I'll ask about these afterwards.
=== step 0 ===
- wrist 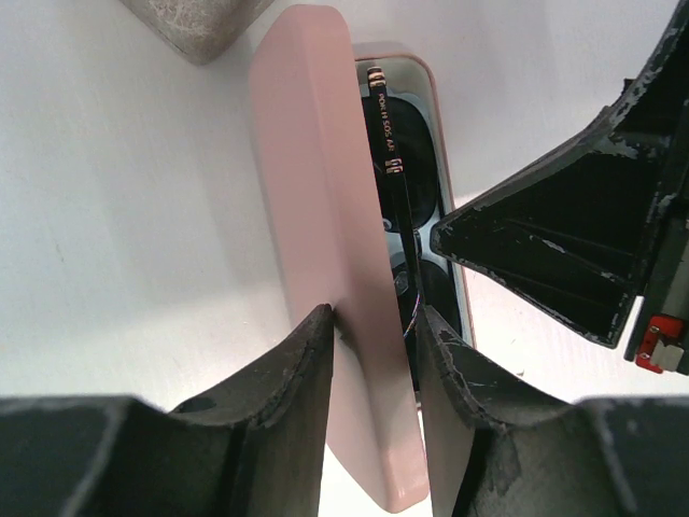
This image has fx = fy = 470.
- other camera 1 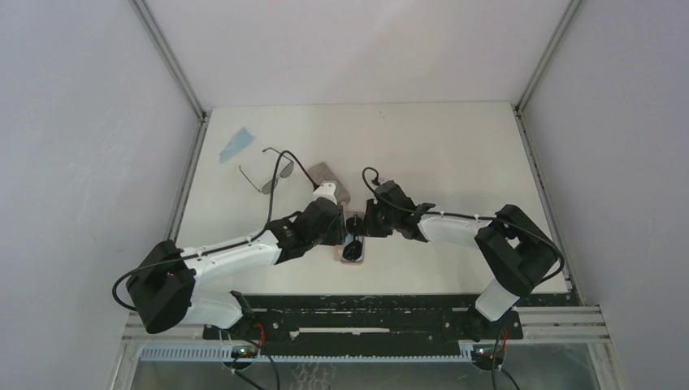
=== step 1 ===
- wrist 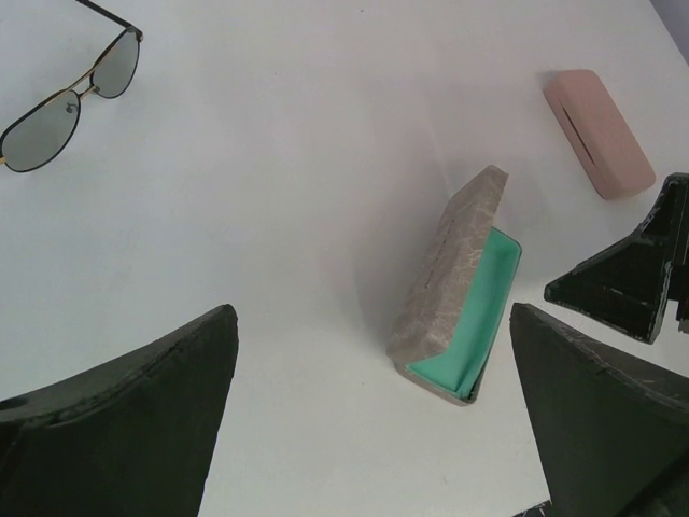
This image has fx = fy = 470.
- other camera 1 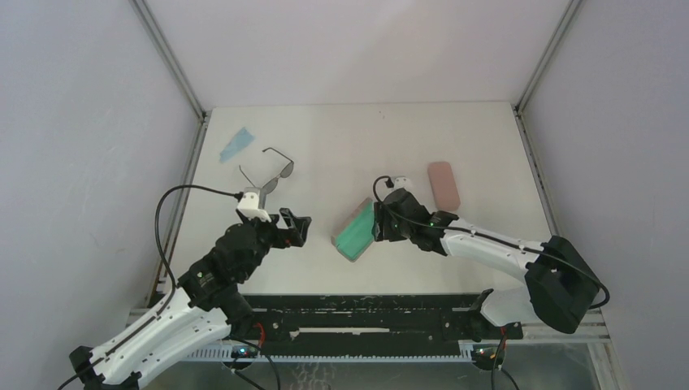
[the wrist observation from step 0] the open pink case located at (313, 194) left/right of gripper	left
